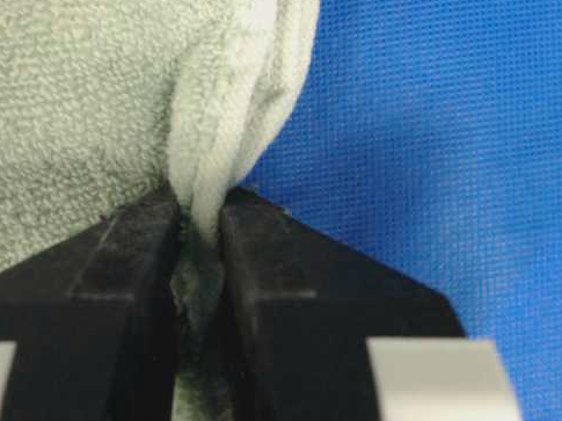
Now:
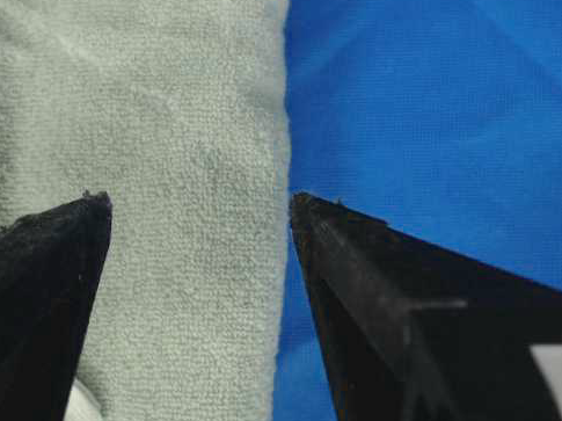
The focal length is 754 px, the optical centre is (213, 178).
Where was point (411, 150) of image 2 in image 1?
out of view
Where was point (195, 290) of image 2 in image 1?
out of view
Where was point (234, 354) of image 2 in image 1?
out of view
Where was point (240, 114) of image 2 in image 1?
out of view
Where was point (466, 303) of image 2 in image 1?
on the gripper
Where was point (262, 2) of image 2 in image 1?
out of view
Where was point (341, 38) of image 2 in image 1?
out of view
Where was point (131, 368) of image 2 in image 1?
out of view
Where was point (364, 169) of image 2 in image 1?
out of view
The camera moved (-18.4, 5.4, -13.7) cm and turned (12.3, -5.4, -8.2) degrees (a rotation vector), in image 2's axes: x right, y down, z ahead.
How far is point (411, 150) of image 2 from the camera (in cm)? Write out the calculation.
Same point in image 1: out of view, so can't triangulate
Estimated depth ~ 30.1 cm
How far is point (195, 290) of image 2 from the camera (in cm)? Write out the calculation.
Same point in image 1: out of view, so can't triangulate
Estimated depth ~ 26.4 cm
